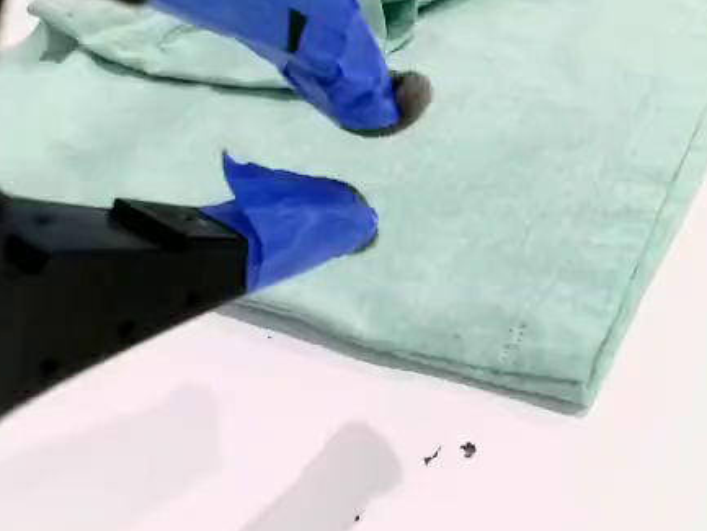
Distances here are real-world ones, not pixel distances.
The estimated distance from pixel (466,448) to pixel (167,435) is 4.2 inches.
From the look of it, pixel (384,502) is 8.0 inches from the camera.
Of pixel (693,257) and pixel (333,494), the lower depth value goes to pixel (333,494).
